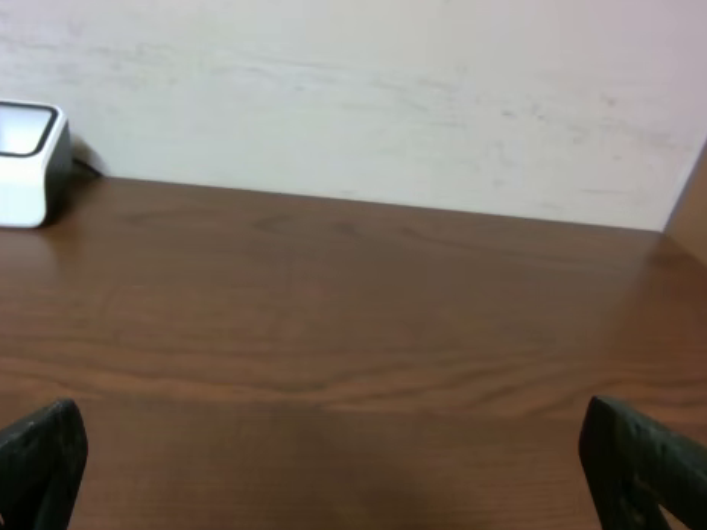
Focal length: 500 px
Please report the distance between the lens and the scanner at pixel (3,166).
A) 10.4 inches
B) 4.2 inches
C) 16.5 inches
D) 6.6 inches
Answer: C
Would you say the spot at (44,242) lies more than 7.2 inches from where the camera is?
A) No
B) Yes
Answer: B
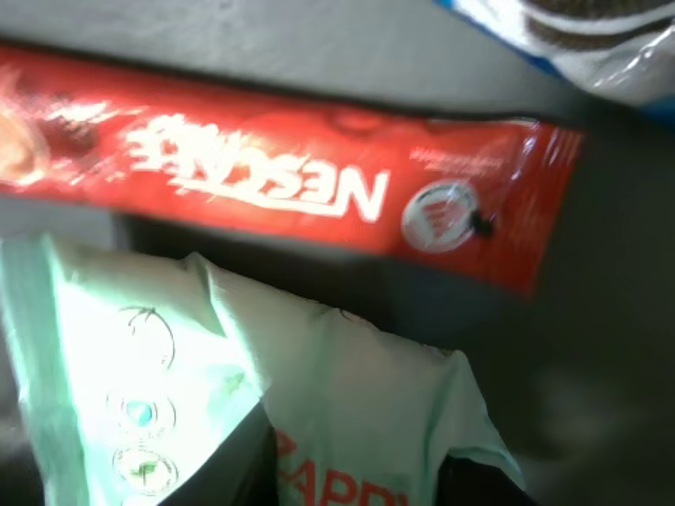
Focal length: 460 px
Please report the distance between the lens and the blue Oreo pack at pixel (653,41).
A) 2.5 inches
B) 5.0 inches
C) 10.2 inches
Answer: A
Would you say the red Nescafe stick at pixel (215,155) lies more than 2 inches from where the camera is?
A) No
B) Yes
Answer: B
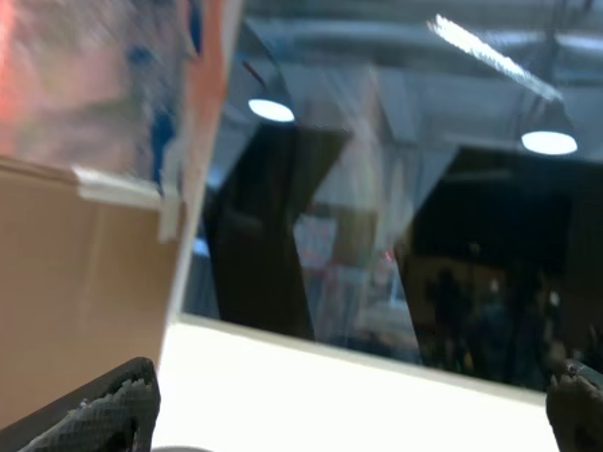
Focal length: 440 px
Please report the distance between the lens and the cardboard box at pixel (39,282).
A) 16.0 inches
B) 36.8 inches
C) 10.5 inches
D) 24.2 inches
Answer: D
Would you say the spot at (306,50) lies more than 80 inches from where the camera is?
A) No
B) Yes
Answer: A
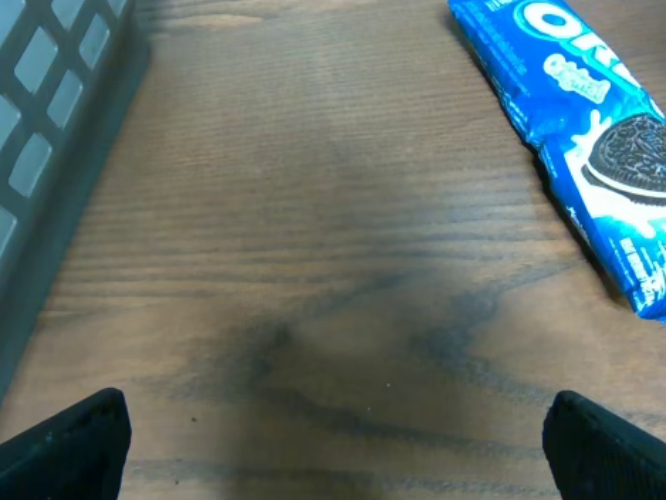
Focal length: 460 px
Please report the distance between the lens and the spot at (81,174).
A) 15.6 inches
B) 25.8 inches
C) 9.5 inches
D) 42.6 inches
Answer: C
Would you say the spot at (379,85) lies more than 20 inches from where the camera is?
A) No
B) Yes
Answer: A
